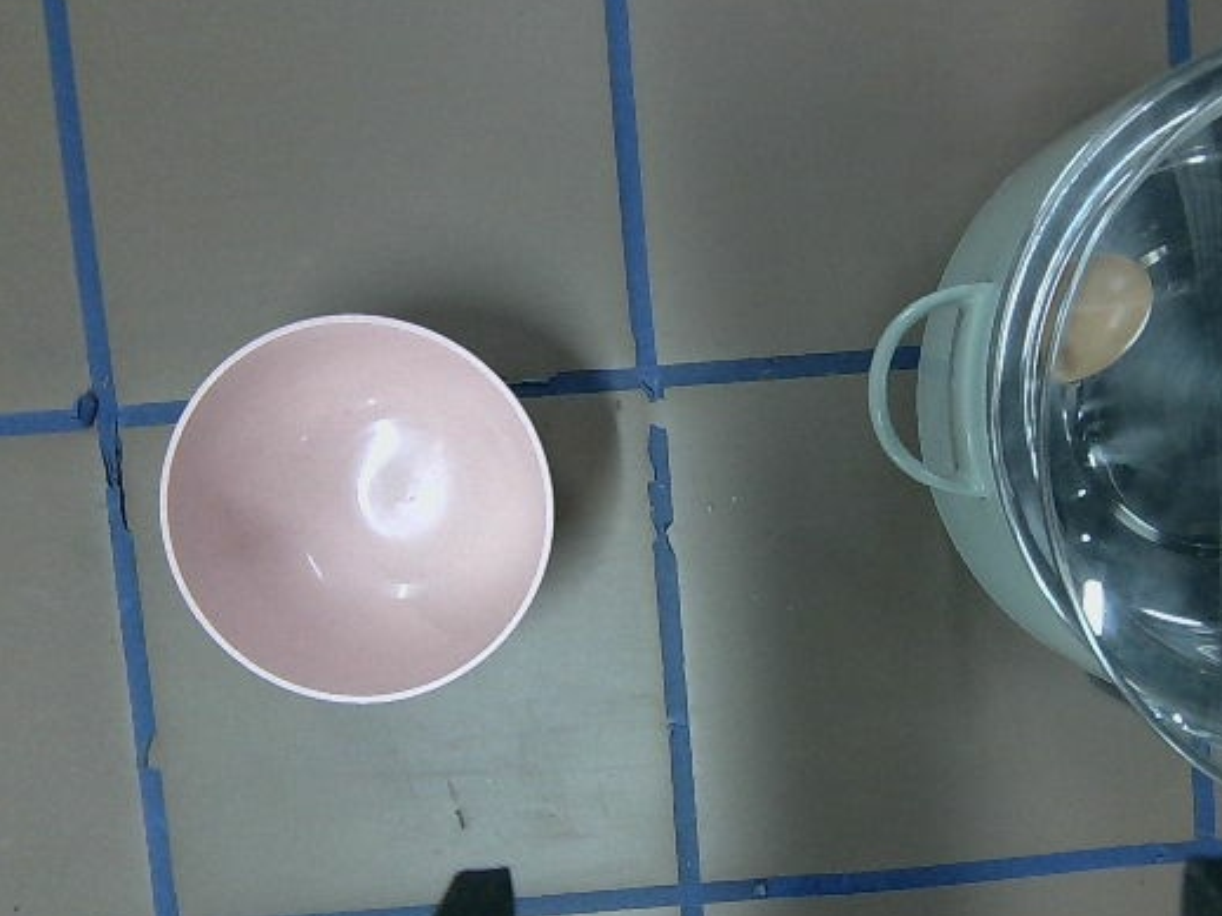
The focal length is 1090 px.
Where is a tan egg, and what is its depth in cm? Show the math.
Location: (1112, 307)
Edge pixels: (1081, 377), (1133, 259)
Size in the image = sqrt((1133 - 1081)^2 + (377 - 259)^2) = 129 px
Real size: about 4.8 cm
Distance = focal length * real size / size in the image = 1090 * 4.8 / 129 = 40.6 cm
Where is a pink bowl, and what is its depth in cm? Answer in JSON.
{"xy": [359, 502], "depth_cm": 47.5}
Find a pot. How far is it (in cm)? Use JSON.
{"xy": [1211, 368], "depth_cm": 44.9}
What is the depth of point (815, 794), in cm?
49.9
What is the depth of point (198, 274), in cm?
47.5
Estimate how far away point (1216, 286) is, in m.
0.441
